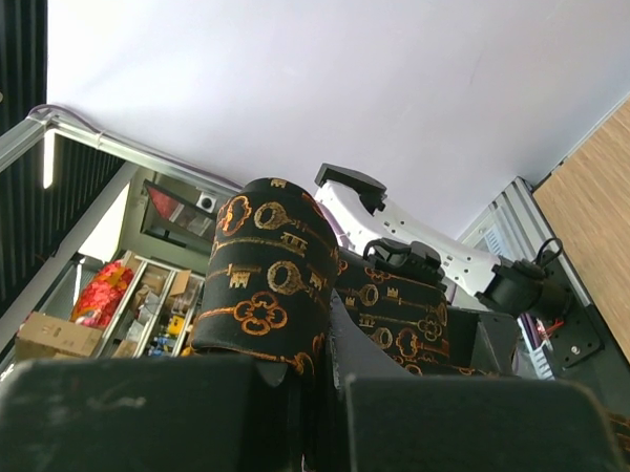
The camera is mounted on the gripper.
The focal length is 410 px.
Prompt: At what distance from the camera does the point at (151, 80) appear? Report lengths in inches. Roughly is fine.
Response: About 31 inches from the camera.

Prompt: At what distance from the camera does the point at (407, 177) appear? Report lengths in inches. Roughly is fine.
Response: About 35 inches from the camera.

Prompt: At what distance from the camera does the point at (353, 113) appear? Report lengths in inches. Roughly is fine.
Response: About 31 inches from the camera.

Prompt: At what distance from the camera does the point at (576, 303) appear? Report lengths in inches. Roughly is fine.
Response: About 24 inches from the camera.

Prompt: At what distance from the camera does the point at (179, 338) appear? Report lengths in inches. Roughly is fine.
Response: About 154 inches from the camera.

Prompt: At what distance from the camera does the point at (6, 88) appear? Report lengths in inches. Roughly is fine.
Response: About 97 inches from the camera.

